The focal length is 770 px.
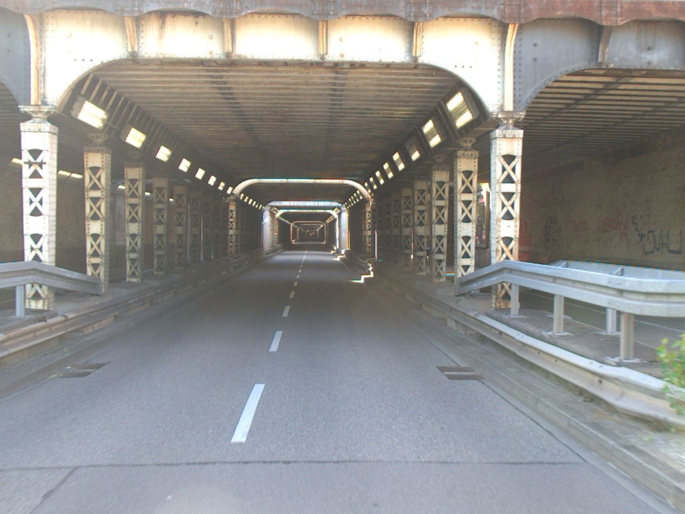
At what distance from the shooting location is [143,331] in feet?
51.5

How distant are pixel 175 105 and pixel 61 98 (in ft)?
15.5

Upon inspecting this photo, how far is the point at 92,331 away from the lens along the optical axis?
14.0 metres

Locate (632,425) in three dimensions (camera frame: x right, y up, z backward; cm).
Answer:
(248, -137, -658)

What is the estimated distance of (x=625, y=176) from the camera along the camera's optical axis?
23158 mm

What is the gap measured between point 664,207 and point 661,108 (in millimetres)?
4442

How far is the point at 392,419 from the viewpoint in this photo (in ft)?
24.2

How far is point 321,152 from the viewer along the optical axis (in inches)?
1073

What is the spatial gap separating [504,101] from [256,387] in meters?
6.79

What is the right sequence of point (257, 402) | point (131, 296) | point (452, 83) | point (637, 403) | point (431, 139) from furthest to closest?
point (431, 139)
point (131, 296)
point (452, 83)
point (257, 402)
point (637, 403)

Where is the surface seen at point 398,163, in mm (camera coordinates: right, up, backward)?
(1853, 2955, -25610)

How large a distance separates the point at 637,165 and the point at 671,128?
2.30m

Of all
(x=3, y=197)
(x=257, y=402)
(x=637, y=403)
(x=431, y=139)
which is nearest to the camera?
(x=637, y=403)

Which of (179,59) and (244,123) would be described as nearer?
(179,59)

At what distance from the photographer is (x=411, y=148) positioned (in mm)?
22455

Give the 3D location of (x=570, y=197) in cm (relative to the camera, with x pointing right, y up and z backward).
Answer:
(835, 207, -2817)

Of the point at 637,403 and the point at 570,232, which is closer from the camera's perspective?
the point at 637,403

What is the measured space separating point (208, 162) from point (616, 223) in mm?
15067

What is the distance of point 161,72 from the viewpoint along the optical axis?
1393 cm

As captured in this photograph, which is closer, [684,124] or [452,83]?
[452,83]

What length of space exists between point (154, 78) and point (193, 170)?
41.7 feet

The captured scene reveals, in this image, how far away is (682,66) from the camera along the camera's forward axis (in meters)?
13.2

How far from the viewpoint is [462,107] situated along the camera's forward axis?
14.6m
